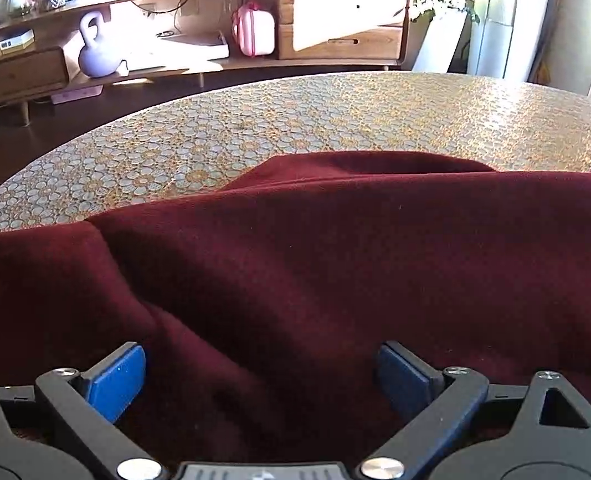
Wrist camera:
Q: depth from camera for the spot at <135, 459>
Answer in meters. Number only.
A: 0.06
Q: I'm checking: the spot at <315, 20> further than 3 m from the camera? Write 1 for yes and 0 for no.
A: 0
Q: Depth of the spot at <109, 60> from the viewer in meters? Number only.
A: 1.41
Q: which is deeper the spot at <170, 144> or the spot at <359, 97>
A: spot at <359, 97>
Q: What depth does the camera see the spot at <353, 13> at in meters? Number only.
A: 1.43
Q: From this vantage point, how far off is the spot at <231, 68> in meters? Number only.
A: 1.52
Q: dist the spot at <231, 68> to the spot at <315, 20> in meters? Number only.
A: 0.38
